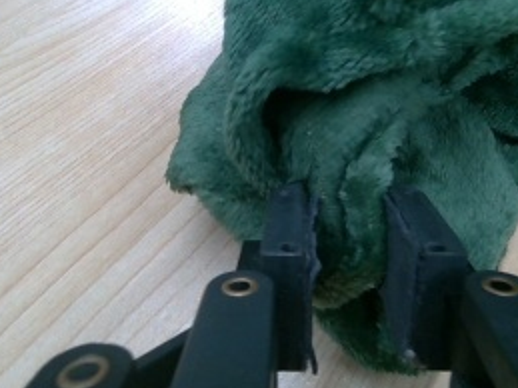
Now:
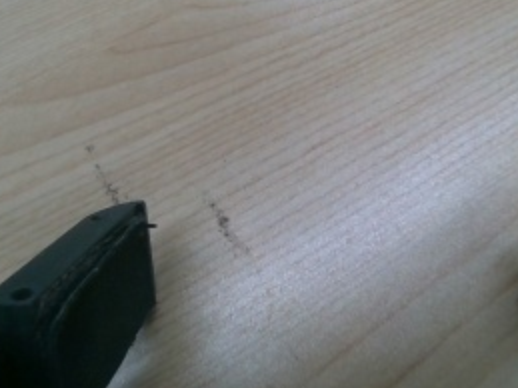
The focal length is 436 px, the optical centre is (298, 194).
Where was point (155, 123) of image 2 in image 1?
out of view
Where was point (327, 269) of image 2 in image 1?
out of view
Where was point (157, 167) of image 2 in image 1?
out of view
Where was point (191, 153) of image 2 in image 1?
out of view
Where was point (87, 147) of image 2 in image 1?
out of view
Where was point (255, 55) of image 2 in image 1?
out of view
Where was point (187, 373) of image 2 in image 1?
out of view
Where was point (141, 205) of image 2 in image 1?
on the gripper
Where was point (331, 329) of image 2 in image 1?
out of view
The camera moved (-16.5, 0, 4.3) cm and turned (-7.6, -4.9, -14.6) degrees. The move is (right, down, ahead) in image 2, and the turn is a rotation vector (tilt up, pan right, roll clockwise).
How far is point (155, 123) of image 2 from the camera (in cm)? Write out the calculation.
In image 1: out of view, so can't triangulate
Depth by eye ≈ 11.7 cm
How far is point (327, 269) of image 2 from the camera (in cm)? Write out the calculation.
In image 1: out of view, so can't triangulate
Depth by eye ≈ 10.2 cm
